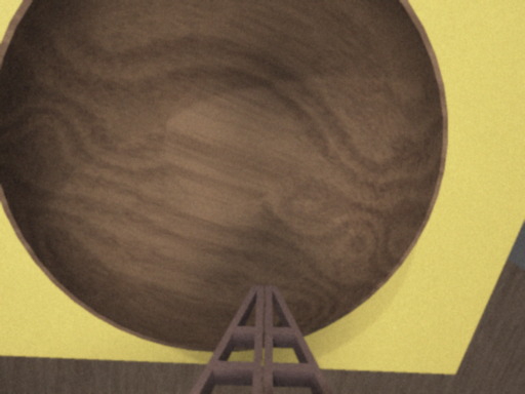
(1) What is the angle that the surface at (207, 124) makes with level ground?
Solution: 0 degrees
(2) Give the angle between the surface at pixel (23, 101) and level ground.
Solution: 81 degrees
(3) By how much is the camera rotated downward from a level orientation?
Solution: 69 degrees
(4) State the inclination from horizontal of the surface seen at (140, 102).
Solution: 26 degrees
